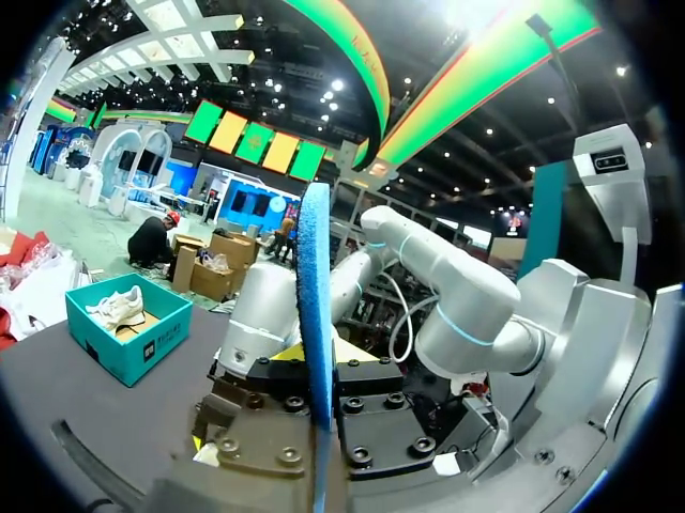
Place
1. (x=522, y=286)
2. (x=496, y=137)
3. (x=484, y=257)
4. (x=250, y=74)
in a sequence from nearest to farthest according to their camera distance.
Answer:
(x=522, y=286)
(x=496, y=137)
(x=250, y=74)
(x=484, y=257)

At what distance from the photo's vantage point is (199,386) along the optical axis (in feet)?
1.537

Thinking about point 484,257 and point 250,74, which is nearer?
point 250,74

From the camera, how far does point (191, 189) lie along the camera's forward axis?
5.437 m

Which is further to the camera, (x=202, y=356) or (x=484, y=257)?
(x=484, y=257)

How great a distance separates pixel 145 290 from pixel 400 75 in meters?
5.220

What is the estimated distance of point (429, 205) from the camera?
6675 mm

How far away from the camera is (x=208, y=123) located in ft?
16.963

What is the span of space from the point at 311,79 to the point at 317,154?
2.478m

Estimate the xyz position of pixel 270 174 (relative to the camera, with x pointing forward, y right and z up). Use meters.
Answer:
(6.347, -1.950, 2.446)

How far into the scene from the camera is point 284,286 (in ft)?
1.128

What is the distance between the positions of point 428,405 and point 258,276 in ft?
7.340

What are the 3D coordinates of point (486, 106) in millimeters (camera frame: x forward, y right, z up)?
(3125, 3140, 3102)

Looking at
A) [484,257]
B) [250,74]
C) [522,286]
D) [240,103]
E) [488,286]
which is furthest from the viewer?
[484,257]

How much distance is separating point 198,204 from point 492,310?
6.465 meters

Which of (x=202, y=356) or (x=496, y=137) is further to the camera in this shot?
(x=496, y=137)

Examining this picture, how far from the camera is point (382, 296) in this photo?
92.83 inches

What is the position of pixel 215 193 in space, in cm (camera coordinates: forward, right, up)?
(580.8, -348.4, 180.8)

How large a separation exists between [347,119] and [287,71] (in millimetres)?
2173

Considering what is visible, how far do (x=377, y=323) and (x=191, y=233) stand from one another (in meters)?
3.943

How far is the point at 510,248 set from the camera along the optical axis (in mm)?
5771

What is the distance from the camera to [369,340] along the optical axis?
2512 mm

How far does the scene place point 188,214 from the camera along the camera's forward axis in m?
4.984
